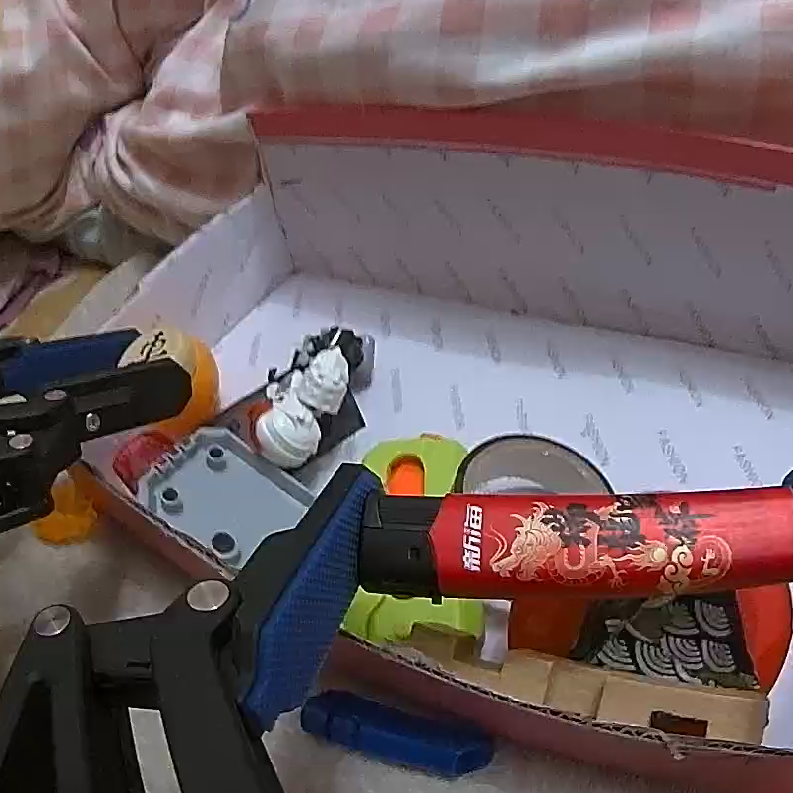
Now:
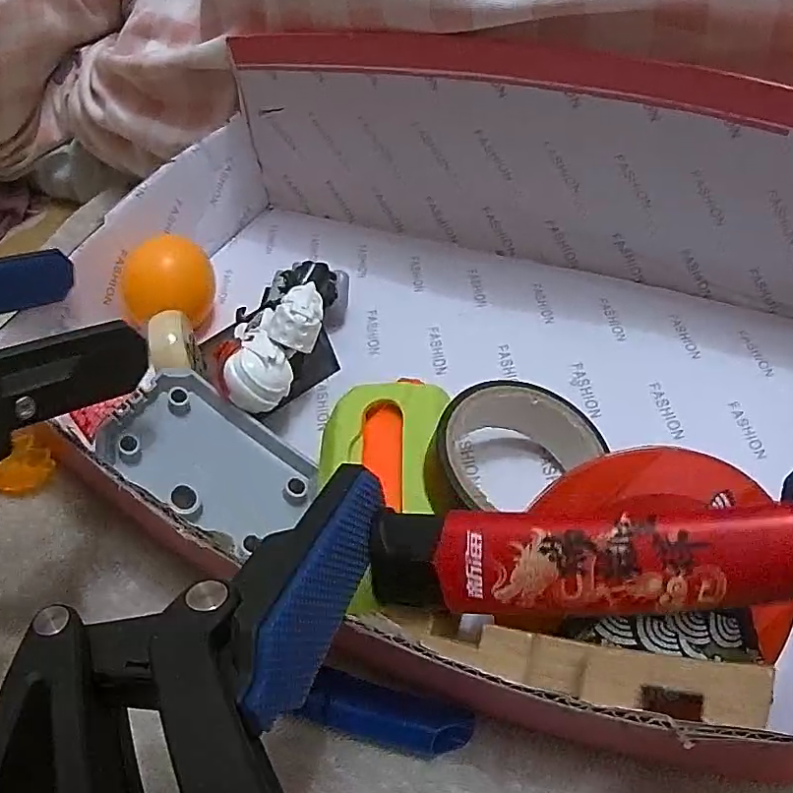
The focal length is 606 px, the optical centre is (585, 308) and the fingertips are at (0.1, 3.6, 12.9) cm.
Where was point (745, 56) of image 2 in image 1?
[730, 118]
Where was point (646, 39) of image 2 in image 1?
[638, 105]
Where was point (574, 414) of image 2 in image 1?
[583, 464]
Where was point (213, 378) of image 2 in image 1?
[246, 436]
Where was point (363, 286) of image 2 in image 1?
[387, 348]
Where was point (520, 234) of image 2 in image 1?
[533, 294]
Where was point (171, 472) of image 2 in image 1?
[211, 521]
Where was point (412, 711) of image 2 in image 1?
[435, 735]
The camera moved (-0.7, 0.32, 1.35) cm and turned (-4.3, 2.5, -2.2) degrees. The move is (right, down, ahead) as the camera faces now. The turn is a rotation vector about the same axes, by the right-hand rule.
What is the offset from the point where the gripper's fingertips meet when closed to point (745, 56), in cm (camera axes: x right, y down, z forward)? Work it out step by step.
Same point in image 1: (730, 118)
Lens distortion: too large to triangulate
Depth ≈ 17.1 cm
Right of the camera ≈ 4.9 cm
Down from the camera ≈ -7.8 cm
Offset = (right, down, depth) - fingertips = (4.9, -7.8, 17.1) - (0.1, 3.6, 12.9) = (4.8, -11.4, 4.2) cm
Between the fingers? no
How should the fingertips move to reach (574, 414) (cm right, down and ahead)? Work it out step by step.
Same point in image 1: (583, 464)
Lens distortion: small
Corrected for the turn = (583, 464) rotated by (4.3, -2.5, 2.2) degrees = (552, 416)
Shift in x = 552 - 574 = -22 px
Pixels from centre = 552 - 585 = -33 px
Depth = (focal length · move right - pixels from centre · move ahead) / shift = (606 · (-0.7) - (-33) · 1.35) / (-22) = (-424.2 - (-44.55)) / (-22) = -379.65 / (-22) = 17.3 cm
Right of the camera = (x - centre x) · depth / focal length = (574 - 585) · 17.3 / 606 = -0.3 cm
Down from the camera = (y - centre y) · depth / focal length = (414 - 308) · 17.3 / 606 = 3.0 cm
Offset = (right, down, depth) - fingertips = (-0.3, 3.0, 17.3) - (0.1, 3.6, 12.9) = (-0.4, -0.6, 4.4) cm
Between the fingers? no
